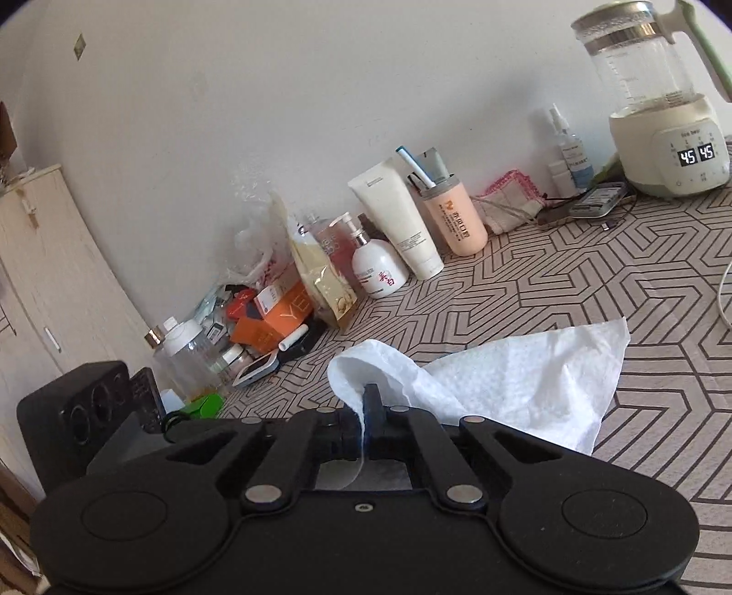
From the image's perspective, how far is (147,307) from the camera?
1037 millimetres

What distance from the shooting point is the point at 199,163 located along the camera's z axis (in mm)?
667

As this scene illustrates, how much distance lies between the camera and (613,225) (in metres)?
0.297

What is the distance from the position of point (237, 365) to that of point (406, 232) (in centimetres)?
40.6

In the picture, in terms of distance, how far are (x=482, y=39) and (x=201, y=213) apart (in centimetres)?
71.1

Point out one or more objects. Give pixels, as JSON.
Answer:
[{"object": "white paper towel", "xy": [526, 380]}]

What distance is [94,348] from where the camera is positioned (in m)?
0.886

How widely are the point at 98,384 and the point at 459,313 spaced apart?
332 mm

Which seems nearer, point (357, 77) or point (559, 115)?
point (559, 115)

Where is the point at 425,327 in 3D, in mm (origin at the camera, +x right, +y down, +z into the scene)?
(70, 9, 378)

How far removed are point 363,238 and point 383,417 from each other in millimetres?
452

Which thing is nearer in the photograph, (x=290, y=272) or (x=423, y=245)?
(x=423, y=245)

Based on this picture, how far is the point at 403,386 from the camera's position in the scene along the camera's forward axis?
0.137 m

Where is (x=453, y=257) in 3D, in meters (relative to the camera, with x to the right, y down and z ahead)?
(0.141, -0.097, 0.515)

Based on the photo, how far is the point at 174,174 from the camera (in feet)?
2.322

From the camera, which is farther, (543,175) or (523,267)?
(543,175)

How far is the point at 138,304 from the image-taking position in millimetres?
1045

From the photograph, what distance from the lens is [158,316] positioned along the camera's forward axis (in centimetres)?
103.4
